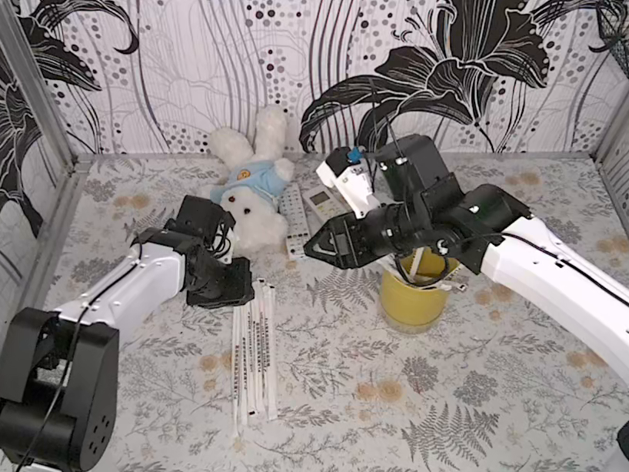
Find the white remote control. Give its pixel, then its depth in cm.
(291, 204), 113.1 cm
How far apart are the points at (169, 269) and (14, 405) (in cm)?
21.4
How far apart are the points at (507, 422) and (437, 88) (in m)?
0.640
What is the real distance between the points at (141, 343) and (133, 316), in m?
0.422
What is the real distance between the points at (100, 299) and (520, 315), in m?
0.737
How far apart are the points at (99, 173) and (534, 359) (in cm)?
93.3
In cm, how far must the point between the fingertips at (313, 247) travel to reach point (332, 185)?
10.5
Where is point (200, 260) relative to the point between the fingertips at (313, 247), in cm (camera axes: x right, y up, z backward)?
-14.5, -1.3, 5.0
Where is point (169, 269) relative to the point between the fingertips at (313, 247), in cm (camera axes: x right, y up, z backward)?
-16.7, -1.6, 12.2
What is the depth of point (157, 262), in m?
0.632
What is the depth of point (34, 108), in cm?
114.1
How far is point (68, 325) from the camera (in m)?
0.501
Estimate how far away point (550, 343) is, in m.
0.956
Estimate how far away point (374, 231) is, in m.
0.669
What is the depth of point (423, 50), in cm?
108.2
